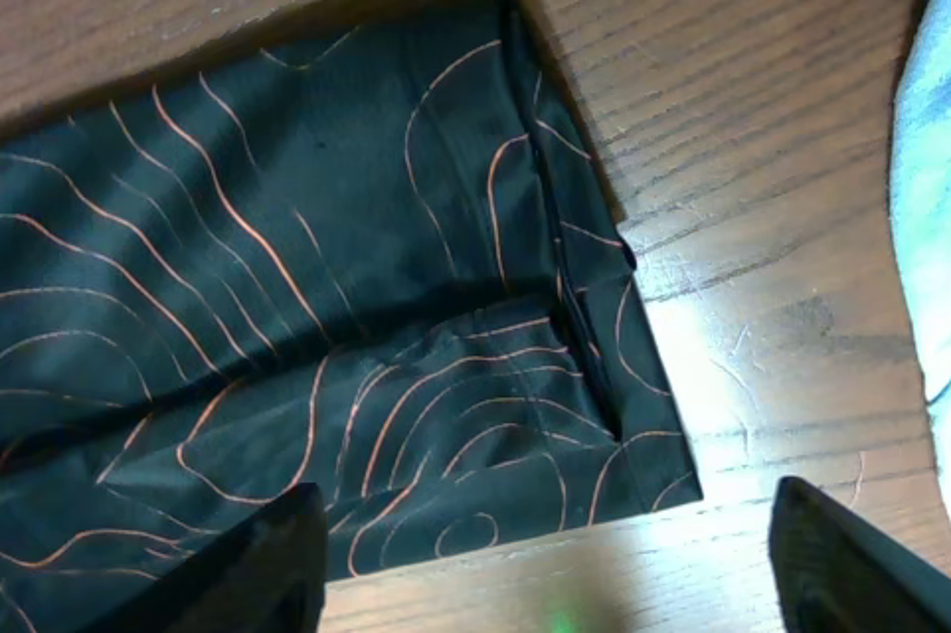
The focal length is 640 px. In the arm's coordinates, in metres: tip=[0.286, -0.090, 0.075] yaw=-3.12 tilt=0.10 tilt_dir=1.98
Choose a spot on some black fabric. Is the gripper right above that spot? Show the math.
Black fabric: at (275, 279)
Spot straight below the gripper: (533, 279)
Error right in the picture: about -0.069 m
Error up in the picture: about -0.005 m
Picture right, in the arm's axes = (cos(yaw), sin(yaw)) = (cos(-3.12), sin(-3.12)) = (-1.000, -0.022)
Picture up, in the arm's axes = (-sin(yaw), cos(yaw)) = (0.022, -1.000)
Move = error right * picture right + error up * picture up = -0.069 * (-1.000, -0.022) + (-0.005) * (0.022, -1.000) = (0.069, 0.007) m
Target = tip + move = (0.286, -0.090) + (0.069, 0.007) = (0.355, -0.083) m
Length of the move = sqrt(0.069^2 + 0.007^2) = 0.069 m
Lined up (within 0.02 m)? 0.069 >= 0.02, so no
